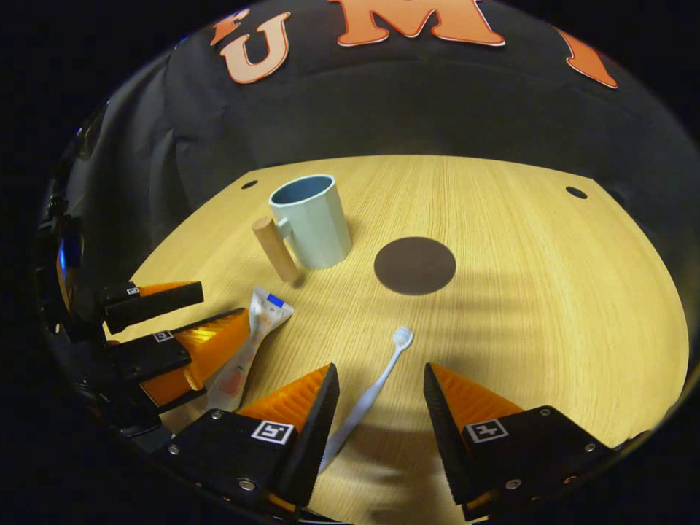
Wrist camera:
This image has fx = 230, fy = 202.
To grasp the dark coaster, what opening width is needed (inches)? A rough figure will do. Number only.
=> 3
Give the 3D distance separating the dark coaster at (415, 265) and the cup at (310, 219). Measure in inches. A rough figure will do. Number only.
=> 5
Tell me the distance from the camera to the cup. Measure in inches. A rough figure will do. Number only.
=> 8
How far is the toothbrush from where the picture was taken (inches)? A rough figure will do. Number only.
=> 6
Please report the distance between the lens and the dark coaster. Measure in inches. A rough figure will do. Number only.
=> 9
